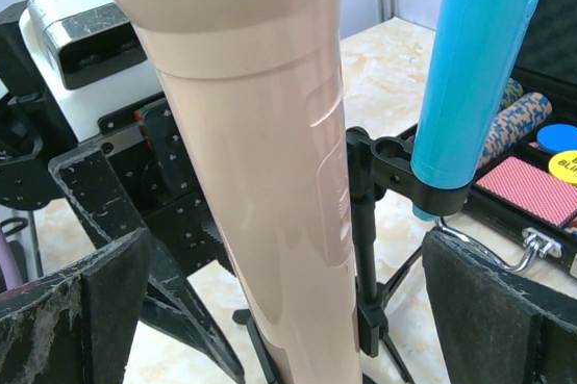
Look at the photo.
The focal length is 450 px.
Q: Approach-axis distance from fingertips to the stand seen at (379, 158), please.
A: Approximately 0.085 metres.
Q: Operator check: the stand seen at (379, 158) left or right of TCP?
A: Easy: right.
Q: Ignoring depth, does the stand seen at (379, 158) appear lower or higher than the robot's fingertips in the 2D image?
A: The stand seen at (379, 158) is higher in the 2D image.
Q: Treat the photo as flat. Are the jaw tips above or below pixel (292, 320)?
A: The jaw tips appear above pixel (292, 320) in the photo.
